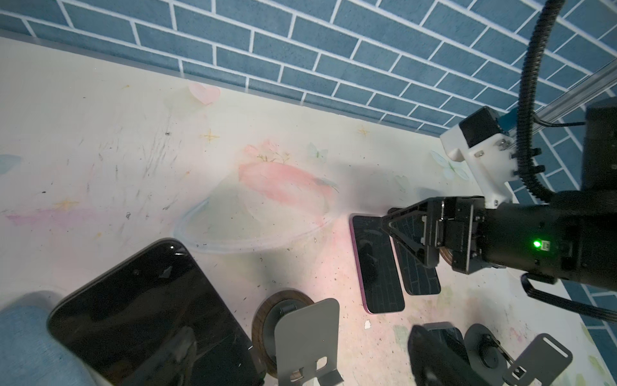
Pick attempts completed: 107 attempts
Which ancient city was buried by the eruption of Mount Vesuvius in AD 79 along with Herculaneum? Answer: Pompeii was buried along with Herculaneum in that eruption.
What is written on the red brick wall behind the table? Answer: The brick-patterned wall is blue rather than red, and I see no writing on it.
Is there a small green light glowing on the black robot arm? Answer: Yes, there is.
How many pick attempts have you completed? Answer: I have completed 107 pick attempts.
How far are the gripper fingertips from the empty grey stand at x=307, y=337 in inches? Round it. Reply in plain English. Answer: I'd put it at 5 in.
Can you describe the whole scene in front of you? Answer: A pale, stained table surface sits against a wall patterned with blue bricks and light lines. On it are a large dark tablet-like device, a couple of dark phone-like devices and some grey stands with round bases. A black robot arm with a gripper reaches in from the right.
